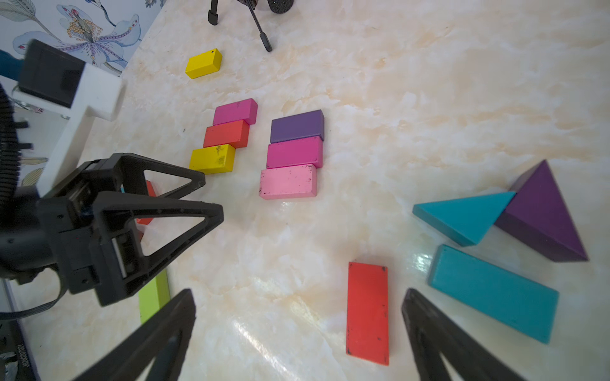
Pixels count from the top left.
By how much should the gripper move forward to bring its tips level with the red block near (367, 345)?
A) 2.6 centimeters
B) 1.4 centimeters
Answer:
A
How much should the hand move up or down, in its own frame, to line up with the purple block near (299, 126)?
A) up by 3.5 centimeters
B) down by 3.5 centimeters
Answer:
A
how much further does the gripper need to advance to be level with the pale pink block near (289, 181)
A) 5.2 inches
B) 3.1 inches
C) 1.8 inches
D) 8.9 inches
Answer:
A
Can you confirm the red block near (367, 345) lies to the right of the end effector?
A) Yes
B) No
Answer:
A
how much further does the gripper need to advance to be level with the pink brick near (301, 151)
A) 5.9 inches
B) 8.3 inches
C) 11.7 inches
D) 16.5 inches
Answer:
A
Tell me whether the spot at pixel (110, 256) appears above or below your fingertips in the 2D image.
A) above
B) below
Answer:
A
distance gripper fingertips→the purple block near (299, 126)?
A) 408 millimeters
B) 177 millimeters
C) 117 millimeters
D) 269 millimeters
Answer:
B
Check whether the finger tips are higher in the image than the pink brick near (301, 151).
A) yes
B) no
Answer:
B
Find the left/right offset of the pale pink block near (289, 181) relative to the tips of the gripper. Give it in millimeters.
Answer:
left by 11 millimeters
